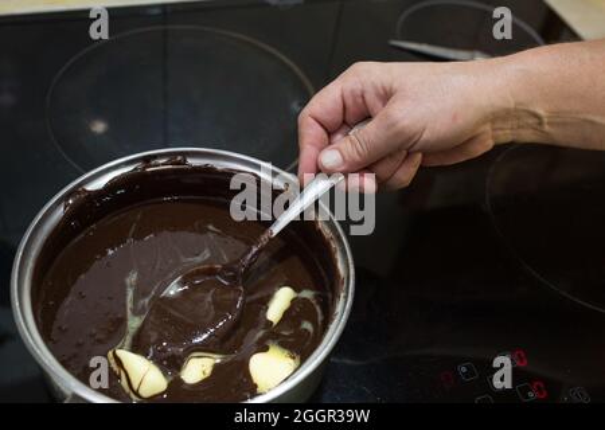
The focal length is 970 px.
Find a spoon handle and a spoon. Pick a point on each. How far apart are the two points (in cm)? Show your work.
Spoon handle: pixel (309, 194), depth ≈ 58.2 cm
Spoon: pixel (213, 293), depth ≈ 57.5 cm
Gap across the image ≈ 8.2 cm
Depth gap = 58.2 − 57.5 = 0.7 cm
Distance = √(gap across the image² + depth gap²) = √(8.2² + 0.7²) = 8.2 cm
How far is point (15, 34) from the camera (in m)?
0.70
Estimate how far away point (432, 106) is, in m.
0.58
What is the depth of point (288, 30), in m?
0.74
